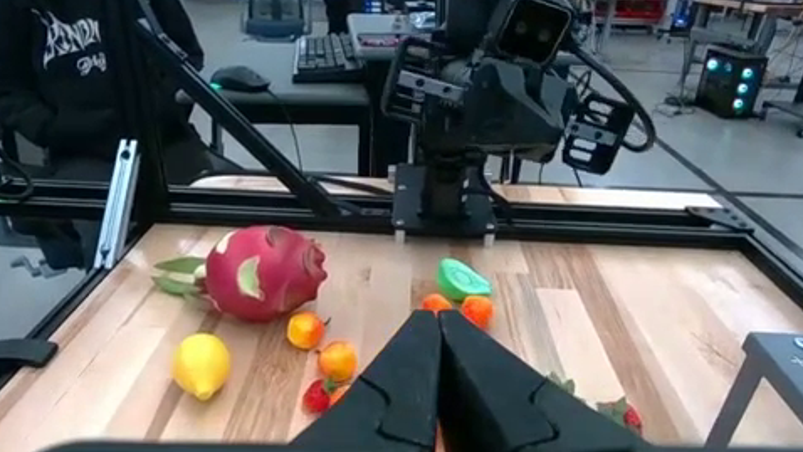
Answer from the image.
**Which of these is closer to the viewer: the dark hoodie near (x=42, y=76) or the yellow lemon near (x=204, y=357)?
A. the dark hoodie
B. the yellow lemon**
B

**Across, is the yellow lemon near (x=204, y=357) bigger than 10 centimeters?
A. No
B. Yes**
A

